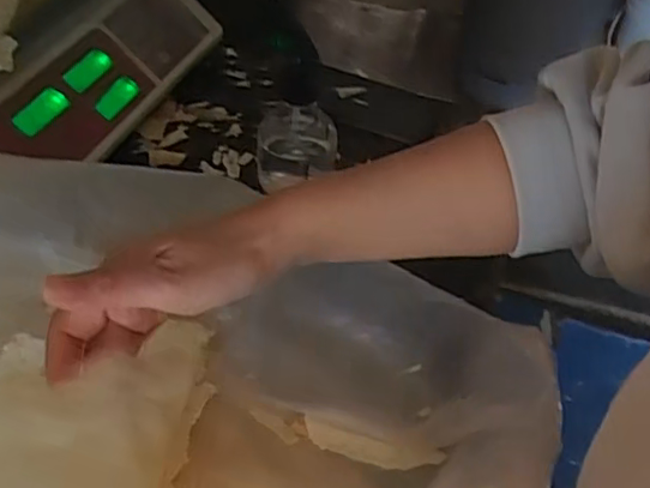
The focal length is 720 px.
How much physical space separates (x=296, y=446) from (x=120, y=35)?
17.30 inches

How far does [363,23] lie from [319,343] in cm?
201.8

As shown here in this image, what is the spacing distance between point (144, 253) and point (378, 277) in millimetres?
187

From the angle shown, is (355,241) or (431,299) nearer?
(355,241)

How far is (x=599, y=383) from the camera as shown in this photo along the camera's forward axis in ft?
4.993

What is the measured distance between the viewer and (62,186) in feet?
1.578

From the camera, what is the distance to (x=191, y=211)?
496 mm

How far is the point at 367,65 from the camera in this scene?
243.0cm

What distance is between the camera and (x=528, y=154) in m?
0.388

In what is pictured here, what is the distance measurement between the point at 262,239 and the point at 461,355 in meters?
0.177

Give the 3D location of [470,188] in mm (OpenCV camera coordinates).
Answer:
(76, -29, 377)

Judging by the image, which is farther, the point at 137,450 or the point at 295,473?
the point at 295,473

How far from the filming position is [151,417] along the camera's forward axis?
382 millimetres

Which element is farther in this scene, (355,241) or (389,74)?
(389,74)

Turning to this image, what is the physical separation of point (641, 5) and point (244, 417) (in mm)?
1808

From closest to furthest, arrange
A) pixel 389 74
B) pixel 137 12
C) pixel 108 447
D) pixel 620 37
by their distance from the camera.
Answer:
1. pixel 108 447
2. pixel 137 12
3. pixel 620 37
4. pixel 389 74

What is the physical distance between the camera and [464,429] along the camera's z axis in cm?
42.7

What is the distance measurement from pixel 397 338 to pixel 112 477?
0.200m

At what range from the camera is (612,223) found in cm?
36.3

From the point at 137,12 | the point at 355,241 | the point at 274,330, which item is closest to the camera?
the point at 355,241

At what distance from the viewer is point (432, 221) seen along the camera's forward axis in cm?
38.3

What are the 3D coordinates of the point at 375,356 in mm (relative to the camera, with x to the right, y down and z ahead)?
(33, 73, 465)

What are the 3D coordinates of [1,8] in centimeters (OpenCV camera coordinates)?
(-25.3, -18.4, 56.5)
